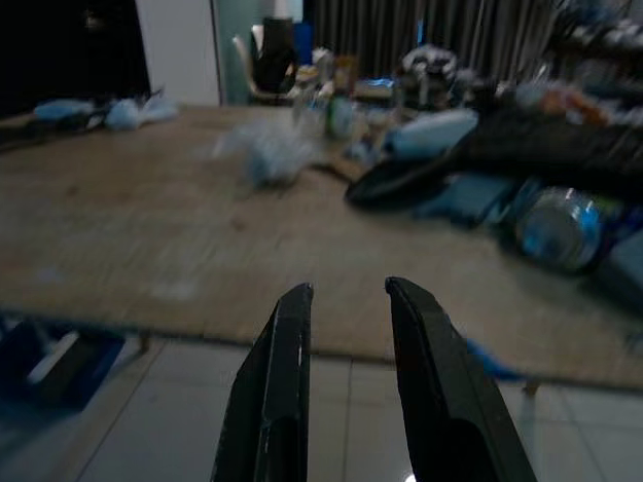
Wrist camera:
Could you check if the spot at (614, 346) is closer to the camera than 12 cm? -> no
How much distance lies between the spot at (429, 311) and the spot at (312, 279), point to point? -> Best guess: 19.5 cm.
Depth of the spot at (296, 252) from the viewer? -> Roughly 31.2 cm.
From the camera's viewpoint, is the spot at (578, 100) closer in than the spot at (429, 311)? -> no
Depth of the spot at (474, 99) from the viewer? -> I'd estimate 57.2 cm.
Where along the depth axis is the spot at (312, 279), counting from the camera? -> About 28.1 cm from the camera.
